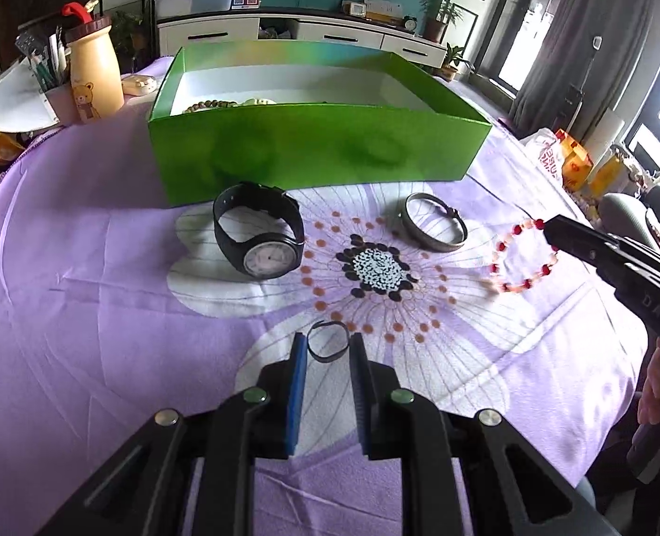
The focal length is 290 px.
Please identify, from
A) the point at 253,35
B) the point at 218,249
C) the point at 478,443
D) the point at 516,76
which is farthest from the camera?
the point at 516,76

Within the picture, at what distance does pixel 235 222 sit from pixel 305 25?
6.004 feet

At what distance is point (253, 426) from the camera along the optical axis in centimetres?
7.0

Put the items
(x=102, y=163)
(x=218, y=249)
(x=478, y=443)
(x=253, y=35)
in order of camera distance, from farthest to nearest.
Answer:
(x=253, y=35) → (x=102, y=163) → (x=218, y=249) → (x=478, y=443)

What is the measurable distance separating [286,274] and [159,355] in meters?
0.090

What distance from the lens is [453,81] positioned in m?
2.153

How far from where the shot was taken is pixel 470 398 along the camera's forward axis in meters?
0.149

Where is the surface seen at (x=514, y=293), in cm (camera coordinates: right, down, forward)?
(15.2, 2.1, 20.3)

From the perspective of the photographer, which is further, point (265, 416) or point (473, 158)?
point (473, 158)

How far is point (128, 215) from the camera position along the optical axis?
0.571 ft

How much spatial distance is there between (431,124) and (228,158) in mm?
153

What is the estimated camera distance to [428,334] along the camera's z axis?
0.170 metres

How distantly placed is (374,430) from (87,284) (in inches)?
7.34

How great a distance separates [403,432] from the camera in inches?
2.71

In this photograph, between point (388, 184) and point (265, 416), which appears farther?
point (388, 184)

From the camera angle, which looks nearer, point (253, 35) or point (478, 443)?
point (478, 443)

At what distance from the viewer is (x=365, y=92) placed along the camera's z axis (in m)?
0.356

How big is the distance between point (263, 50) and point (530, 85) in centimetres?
237.1

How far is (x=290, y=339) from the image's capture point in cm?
15.2

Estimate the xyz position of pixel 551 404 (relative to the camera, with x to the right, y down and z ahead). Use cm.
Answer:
(16.7, 10.3, 15.1)

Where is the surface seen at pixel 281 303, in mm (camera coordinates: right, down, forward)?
(-28, 20, 163)

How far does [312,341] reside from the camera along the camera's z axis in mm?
155

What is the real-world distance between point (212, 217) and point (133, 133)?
0.565 ft
